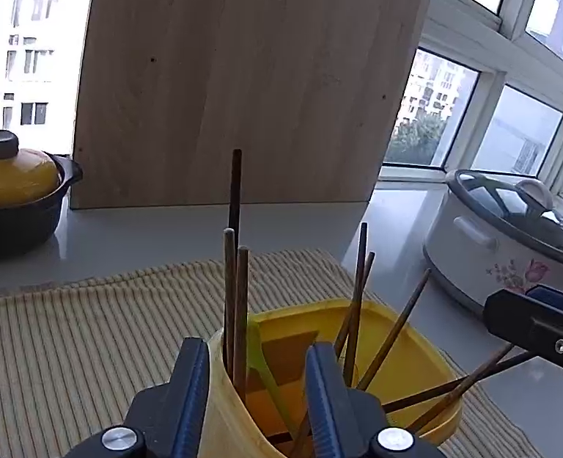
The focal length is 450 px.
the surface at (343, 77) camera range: 0.70 m
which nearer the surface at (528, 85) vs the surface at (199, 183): The surface at (199, 183)
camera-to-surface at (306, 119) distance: 0.70 m
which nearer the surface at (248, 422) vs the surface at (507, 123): The surface at (248, 422)
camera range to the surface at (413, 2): 0.70 m
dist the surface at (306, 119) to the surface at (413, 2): 0.30 m
